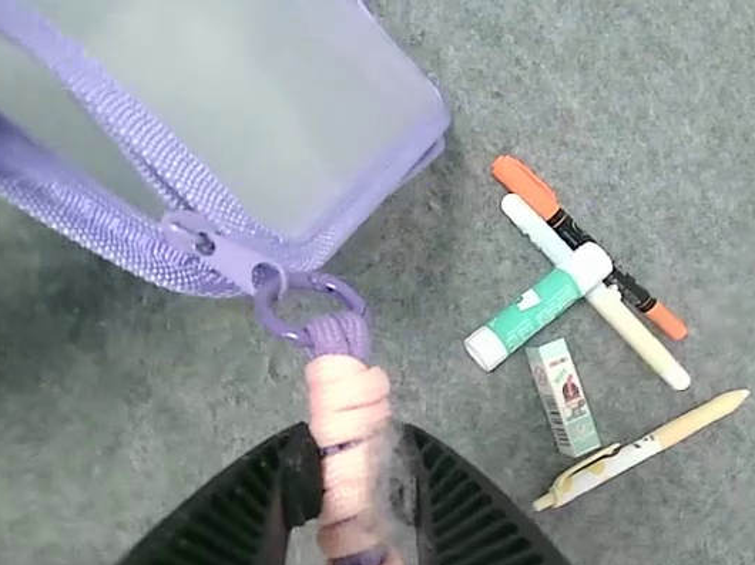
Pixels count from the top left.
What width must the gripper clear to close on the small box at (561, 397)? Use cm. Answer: 2.1 cm.
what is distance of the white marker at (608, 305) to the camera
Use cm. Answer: 33.6 cm.
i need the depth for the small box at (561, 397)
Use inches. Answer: 12.5 in.
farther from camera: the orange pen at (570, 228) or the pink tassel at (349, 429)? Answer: The orange pen.
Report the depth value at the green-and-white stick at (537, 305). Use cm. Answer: 30.9 cm.
